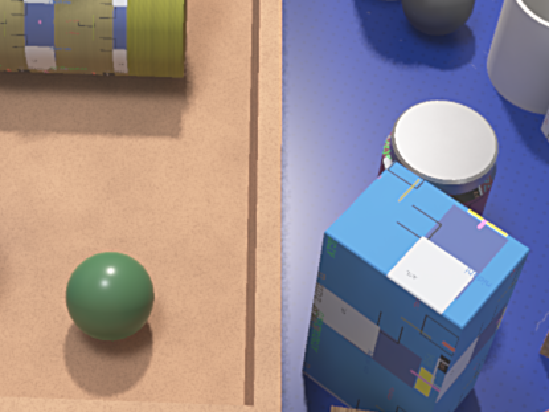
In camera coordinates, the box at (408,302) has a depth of 65.1cm.
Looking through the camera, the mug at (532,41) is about 88.0cm away.
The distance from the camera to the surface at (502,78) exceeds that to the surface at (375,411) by 17.1cm.
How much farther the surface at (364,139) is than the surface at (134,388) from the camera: 13.1cm.
